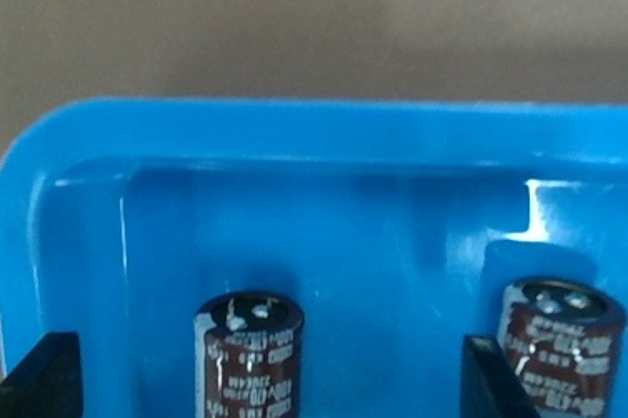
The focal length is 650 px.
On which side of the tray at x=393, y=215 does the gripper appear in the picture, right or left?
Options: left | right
left
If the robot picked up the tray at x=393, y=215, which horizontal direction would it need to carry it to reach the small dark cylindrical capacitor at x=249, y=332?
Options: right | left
left
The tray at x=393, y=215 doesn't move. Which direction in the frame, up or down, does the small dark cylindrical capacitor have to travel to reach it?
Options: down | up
up
